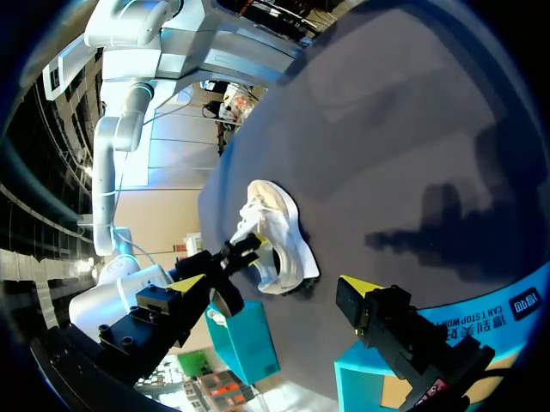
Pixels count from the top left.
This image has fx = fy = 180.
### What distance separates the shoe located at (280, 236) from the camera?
0.35 m

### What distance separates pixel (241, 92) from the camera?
2.01 m

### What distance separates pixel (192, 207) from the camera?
2.27 m

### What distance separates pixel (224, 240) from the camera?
0.79 m

